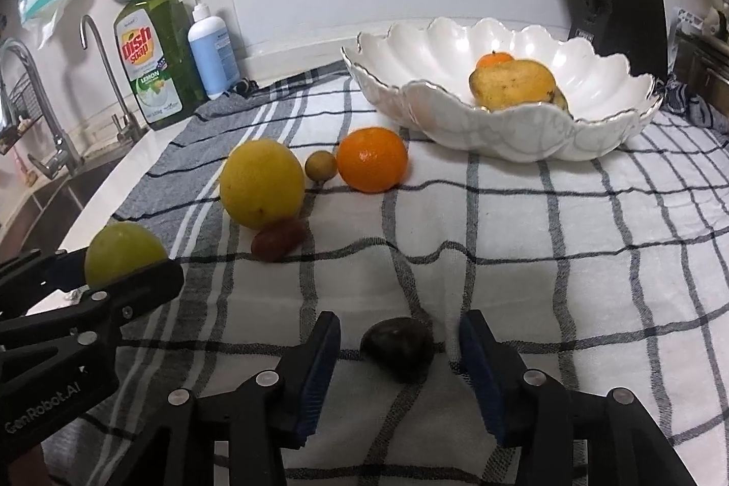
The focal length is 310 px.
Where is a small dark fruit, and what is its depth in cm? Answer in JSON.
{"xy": [398, 346], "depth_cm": 11.7}
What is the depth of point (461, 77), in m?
0.325
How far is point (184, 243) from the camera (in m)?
0.189
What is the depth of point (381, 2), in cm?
36.1
